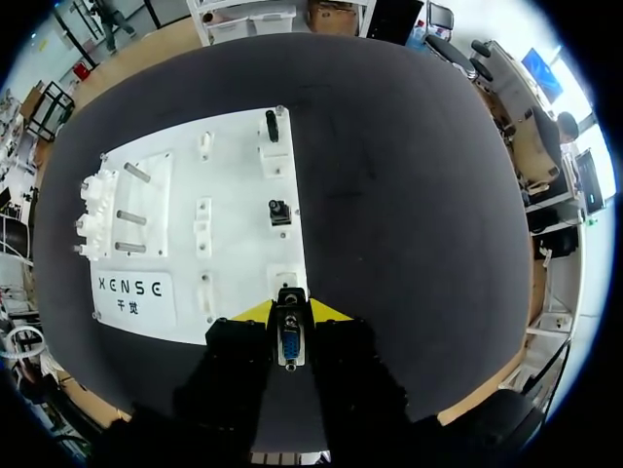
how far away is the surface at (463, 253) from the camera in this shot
Approx. 20.0 centimetres.
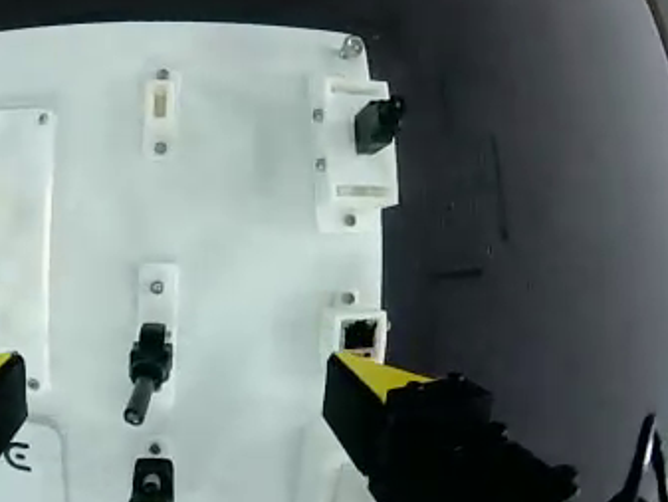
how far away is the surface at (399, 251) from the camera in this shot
Approx. 19.6 centimetres.
